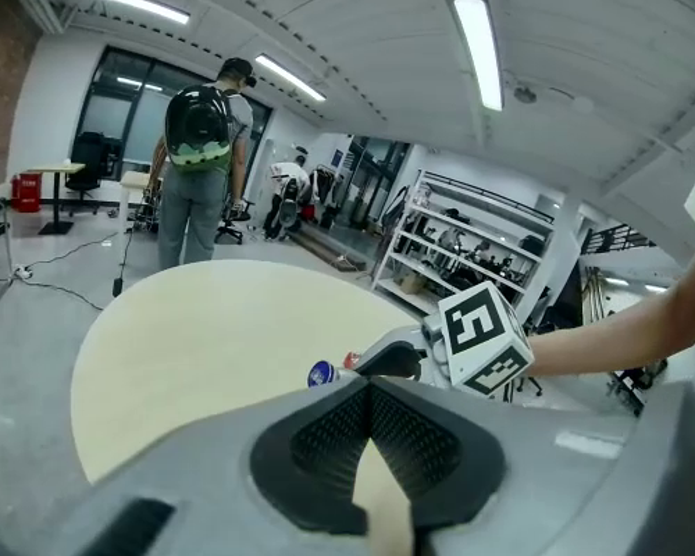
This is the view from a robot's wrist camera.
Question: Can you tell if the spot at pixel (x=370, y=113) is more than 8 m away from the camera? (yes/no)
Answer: no

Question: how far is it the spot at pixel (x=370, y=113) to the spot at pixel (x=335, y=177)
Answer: 2.25 m

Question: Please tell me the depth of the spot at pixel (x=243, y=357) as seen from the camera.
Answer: 0.39 m

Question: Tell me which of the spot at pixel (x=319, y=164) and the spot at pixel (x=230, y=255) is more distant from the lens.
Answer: the spot at pixel (x=319, y=164)

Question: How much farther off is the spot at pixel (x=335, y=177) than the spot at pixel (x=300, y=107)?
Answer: 1.44 m

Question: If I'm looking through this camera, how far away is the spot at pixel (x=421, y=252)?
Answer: 3.45 m

